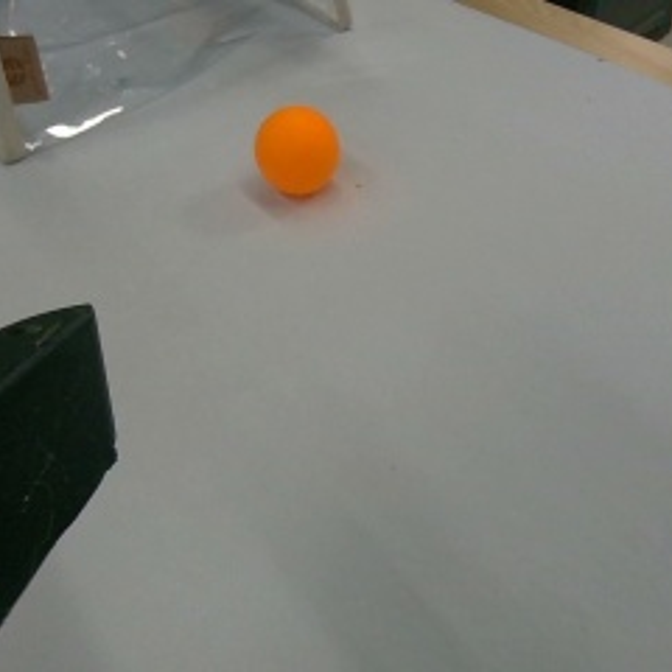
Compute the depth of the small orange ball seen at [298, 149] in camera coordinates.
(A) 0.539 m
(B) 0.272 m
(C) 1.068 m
B
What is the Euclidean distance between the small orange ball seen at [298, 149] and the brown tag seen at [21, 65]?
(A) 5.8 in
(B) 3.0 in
A
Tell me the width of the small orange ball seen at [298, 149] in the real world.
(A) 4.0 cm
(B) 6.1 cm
A
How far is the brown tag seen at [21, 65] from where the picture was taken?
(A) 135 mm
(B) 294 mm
B
